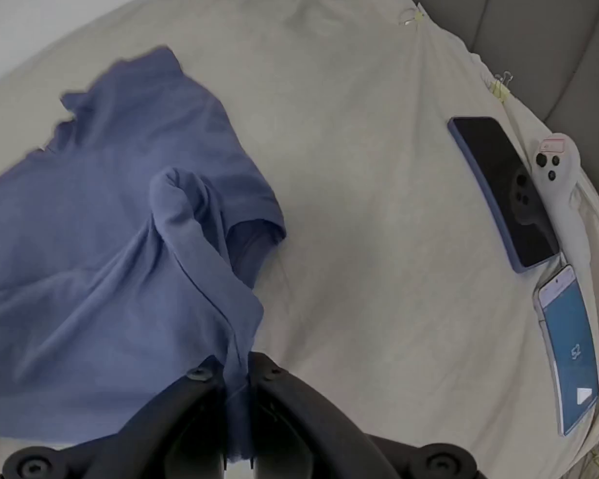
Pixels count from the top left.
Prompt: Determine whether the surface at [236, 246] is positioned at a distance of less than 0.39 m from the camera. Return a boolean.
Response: True

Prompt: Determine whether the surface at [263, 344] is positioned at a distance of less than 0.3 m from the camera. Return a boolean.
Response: True

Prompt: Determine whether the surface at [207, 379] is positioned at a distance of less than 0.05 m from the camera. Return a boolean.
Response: False

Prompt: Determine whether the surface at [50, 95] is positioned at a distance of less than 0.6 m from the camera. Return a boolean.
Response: True

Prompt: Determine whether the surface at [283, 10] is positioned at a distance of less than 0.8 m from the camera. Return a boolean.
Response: True

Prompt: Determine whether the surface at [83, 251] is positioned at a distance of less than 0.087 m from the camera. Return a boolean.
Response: False

